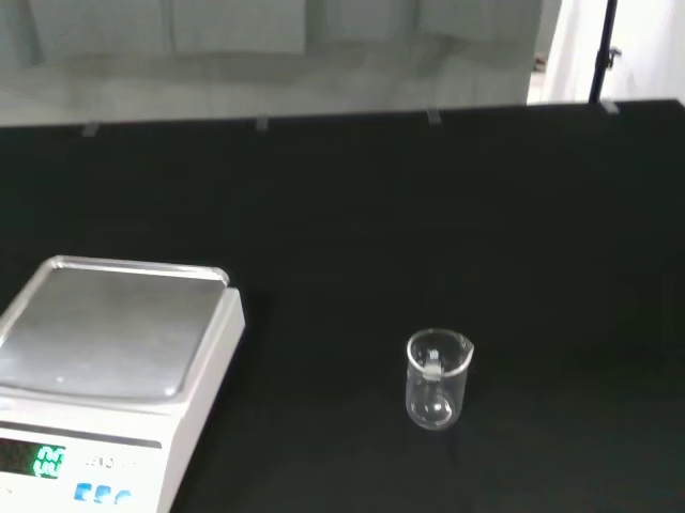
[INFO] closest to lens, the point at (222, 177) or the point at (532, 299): the point at (532, 299)
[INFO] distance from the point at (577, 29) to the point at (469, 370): 110.5 cm
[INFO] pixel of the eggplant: no eggplant in this image
